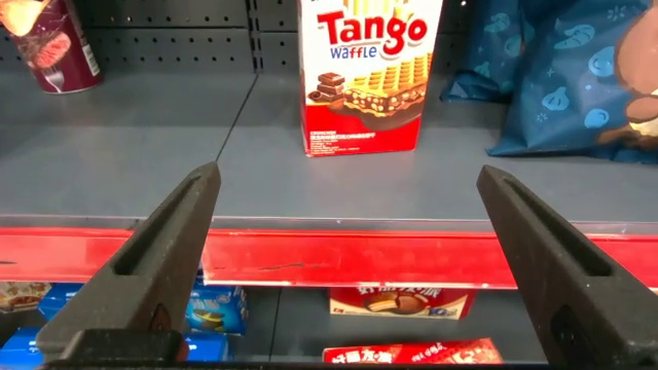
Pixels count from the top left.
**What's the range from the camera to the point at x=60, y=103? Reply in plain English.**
Roughly 0.408 meters.

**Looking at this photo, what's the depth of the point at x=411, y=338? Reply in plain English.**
About 0.612 meters from the camera.

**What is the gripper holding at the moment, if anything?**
The gripper isn't holding anything.

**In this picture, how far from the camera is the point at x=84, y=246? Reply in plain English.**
Approximately 0.270 meters.

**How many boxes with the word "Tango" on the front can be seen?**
One box

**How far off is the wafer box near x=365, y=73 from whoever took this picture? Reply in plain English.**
Close to 0.290 meters.

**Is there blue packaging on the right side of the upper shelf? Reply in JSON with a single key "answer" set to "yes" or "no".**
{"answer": "yes"}

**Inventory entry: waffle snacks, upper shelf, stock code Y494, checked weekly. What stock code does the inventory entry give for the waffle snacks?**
The stock code for the waffle snacks is Y494.

